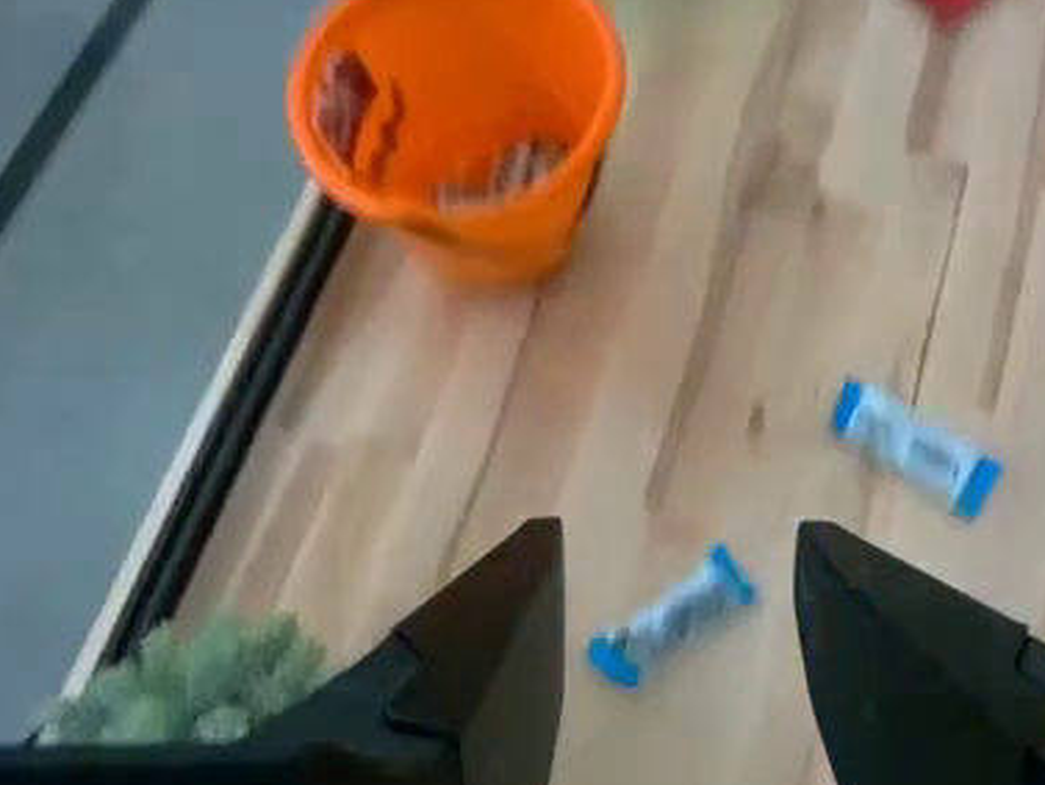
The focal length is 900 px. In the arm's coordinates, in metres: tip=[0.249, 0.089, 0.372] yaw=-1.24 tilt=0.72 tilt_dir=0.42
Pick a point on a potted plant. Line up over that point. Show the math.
Potted plant: pixel (195, 686)
Where the gripper would land: (681, 705)
Error right in the image ≈ -0.196 m
Error up in the image ≈ 0.002 m
Image right, in the arm's axes = (cos(yaw), sin(yaw)) = (cos(-1.24), sin(-1.24)) = (0.325, -0.946)
Image up, in the arm's axes = (-sin(yaw), cos(yaw)) = (0.946, 0.325)
Move = error right · image right + error up · image up = -0.196 · (0.325, -0.946) + 0.002 · (0.946, 0.325) = (-0.062, 0.186) m
New position = tip + move = (0.249, 0.089) + (-0.062, 0.186) = (0.187, 0.275) m
Distance to move = √((-0.062)² + 0.186²) = 0.196 m
Lined up to begin with (within 0.02 m)? 0.196 ≥ 0.02, so no
